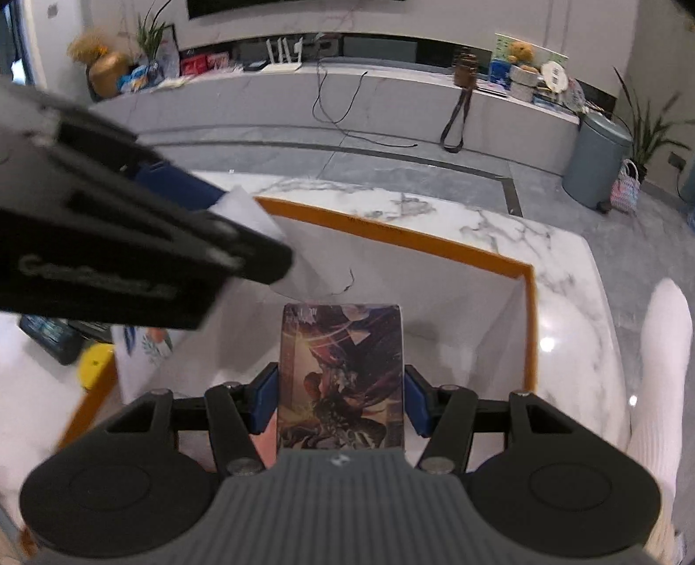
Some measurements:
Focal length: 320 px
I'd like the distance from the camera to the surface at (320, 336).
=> 13 cm.
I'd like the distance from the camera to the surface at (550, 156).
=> 128 cm.
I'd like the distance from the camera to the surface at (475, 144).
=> 137 cm.
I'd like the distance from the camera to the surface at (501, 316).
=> 21 cm.
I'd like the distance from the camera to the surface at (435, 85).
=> 123 cm.
